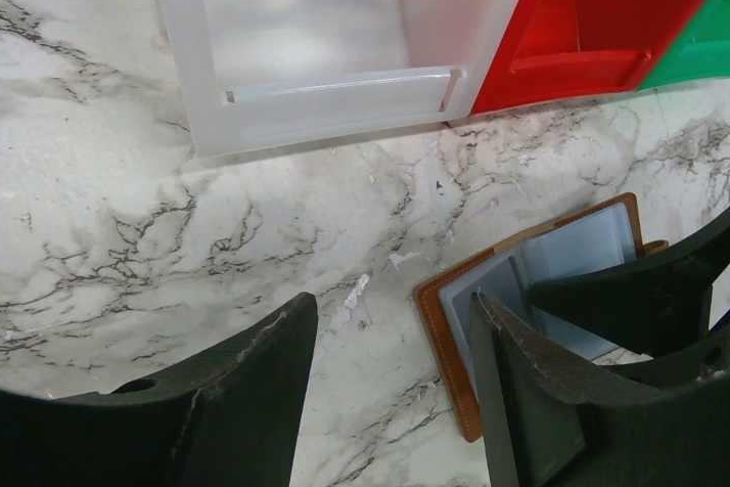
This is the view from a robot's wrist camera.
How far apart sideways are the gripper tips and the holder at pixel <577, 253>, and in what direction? 0.11 m right.
